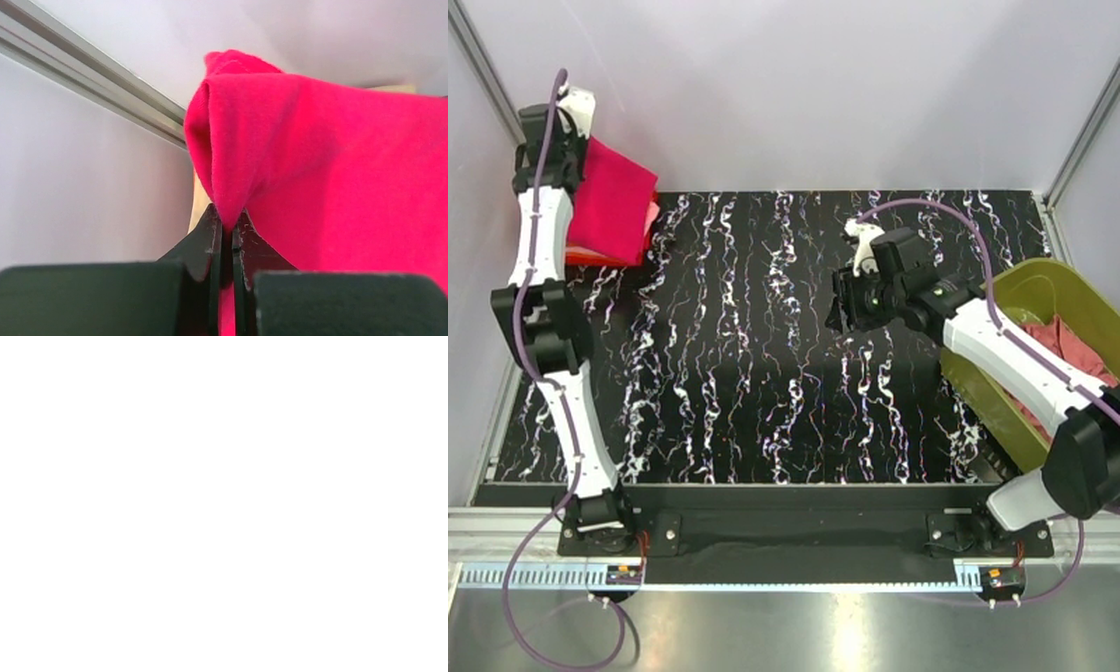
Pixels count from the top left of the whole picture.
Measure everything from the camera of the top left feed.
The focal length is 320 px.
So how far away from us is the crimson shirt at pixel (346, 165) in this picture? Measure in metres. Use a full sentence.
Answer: Along the camera's viewing axis, the crimson shirt at pixel (346, 165) is 0.201 m out.
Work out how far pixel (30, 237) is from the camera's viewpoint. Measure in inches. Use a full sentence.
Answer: The z-distance from the camera to pixel (30, 237) is 8.6 in.
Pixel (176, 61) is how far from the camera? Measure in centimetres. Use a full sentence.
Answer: The camera sees pixel (176, 61) at a depth of 27.0 cm.
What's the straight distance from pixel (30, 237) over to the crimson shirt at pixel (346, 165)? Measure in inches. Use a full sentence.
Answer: In the real scene, pixel (30, 237) and the crimson shirt at pixel (346, 165) are separated by 8.6 in, point to point.
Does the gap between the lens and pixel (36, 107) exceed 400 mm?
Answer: No.
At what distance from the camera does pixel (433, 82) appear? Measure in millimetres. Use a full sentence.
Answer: Pixel (433, 82) has a depth from the camera of 294 mm.
